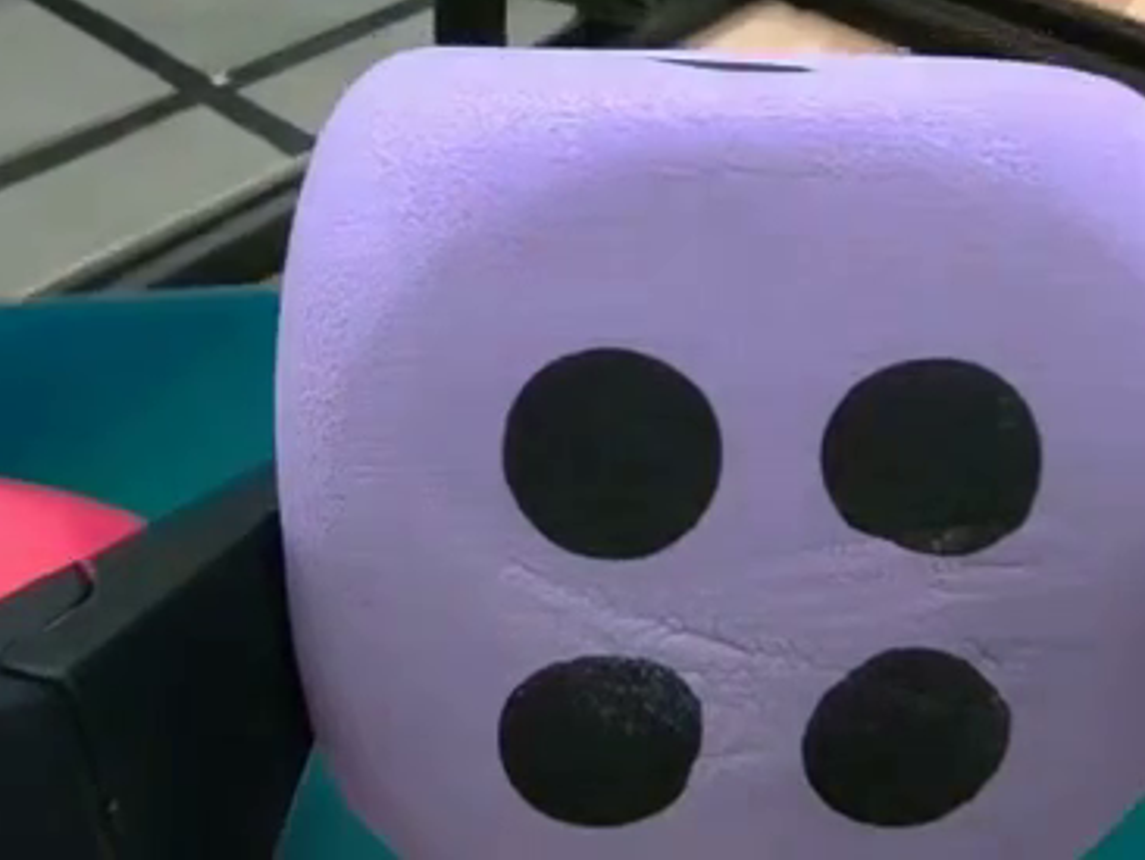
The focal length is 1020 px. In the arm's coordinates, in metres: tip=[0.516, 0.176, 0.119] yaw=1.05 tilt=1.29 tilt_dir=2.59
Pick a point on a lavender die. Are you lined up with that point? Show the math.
Lavender die: pixel (761, 423)
Going straight down, the gripper lands at: (747, 484)
Offset right in the picture ~ -0.005 m
Offset up in the picture ~ -0.023 m (measured in the arm's xy plane; from this camera angle, the point appears above the landing spot)
Picture right, in the arm's axes = (cos(yaw), sin(yaw)) = (cos(1.05), sin(1.05)) = (0.498, 0.867)
Picture up, in the arm's axes = (-sin(yaw), cos(yaw)) = (-0.867, 0.498)
Move = offset right * picture right + offset up * picture up = -0.005 * (0.498, 0.867) + (-0.023) * (-0.867, 0.498) = (0.017, -0.016) m
Target = tip + move = (0.516, 0.176) + (0.017, -0.016) = (0.533, 0.160) m
Distance to move = sqrt(0.017**2 + (-0.016)**2) = 0.023 m
Lined up (within 0.02 m)? 0.023 >= 0.02, so no
